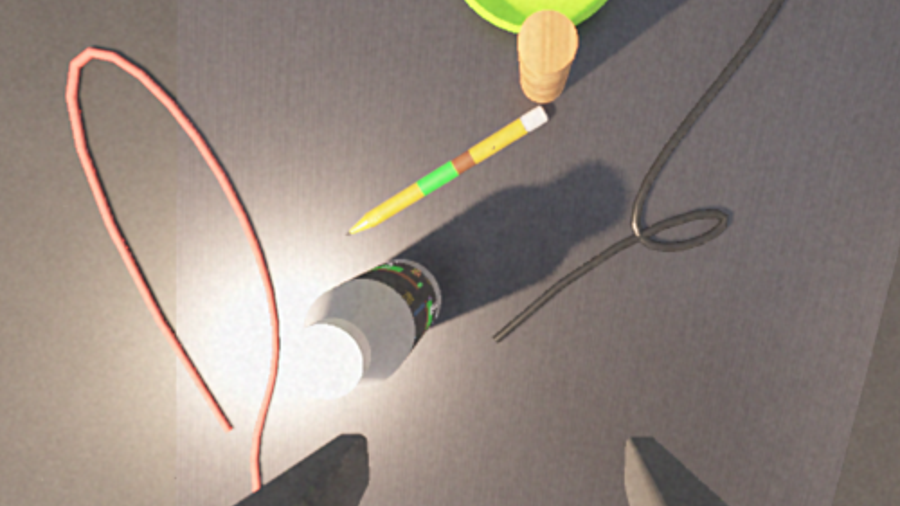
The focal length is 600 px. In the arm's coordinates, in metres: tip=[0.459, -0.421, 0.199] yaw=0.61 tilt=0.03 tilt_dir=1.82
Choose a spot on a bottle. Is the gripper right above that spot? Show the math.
Bottle: at (362, 328)
Going straight down, the gripper lands at: (516, 302)
Offset right in the image ≈ -0.060 m
Offset up in the image ≈ 0.013 m (as if seen from straight overhead; perspective puts the point's pixel below the landing spot)
Image right, in the arm's axes = (cos(yaw), sin(yaw)) = (cos(0.61), sin(0.61)) = (0.820, 0.573)
Image up, in the arm's axes = (-sin(yaw), cos(yaw)) = (-0.573, 0.820)
Move = offset right · image right + offset up · image up = -0.060 · (0.820, 0.573) + 0.013 · (-0.573, 0.820) = (-0.057, -0.024) m
Target = tip + move = (0.459, -0.421) + (-0.057, -0.024) = (0.402, -0.445) m
Length of the move = √((-0.057)² + (-0.024)²) = 0.062 m
Lined up (within 0.02 m)? 0.062 ≥ 0.02, so no
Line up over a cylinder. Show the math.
Cylinder: at (546, 54)
Going straight down, the gripper lands at: (516, 302)
Offset right in the image ≈ 0.016 m
Offset up in the image ≈ 0.124 m
Image right, in the arm's axes = (cos(yaw), sin(yaw)) = (cos(0.61), sin(0.61)) = (0.820, 0.573)
Image up, in the arm's axes = (-sin(yaw), cos(yaw)) = (-0.573, 0.820)
Move = offset right · image right + offset up · image up = 0.016 · (0.820, 0.573) + 0.124 · (-0.573, 0.820) = (-0.058, 0.111) m
Target = tip + move = (0.459, -0.421) + (-0.058, 0.111) = (0.401, -0.310) m
Length of the move = √((-0.058)² + 0.111²) = 0.125 m
Already lined up (within 0.02 m)? 0.125 ≥ 0.02, so no
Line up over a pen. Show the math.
Pen: at (452, 170)
Going straight down, the gripper lands at: (516, 302)
Offset right in the image ≈ -0.036 m
Offset up in the image ≈ 0.080 m
Image right, in the arm's axes = (cos(yaw), sin(yaw)) = (cos(0.61), sin(0.61)) = (0.820, 0.573)
Image up, in the arm's axes = (-sin(yaw), cos(yaw)) = (-0.573, 0.820)
Move = offset right · image right + offset up · image up = -0.036 · (0.820, 0.573) + 0.080 · (-0.573, 0.820) = (-0.075, 0.045) m
Target = tip + move = (0.459, -0.421) + (-0.075, 0.045) = (0.384, -0.376) m
Length of the move = √((-0.075)² + 0.045²) = 0.087 m
Already lined up (within 0.02 m)? 0.087 ≥ 0.02, so no
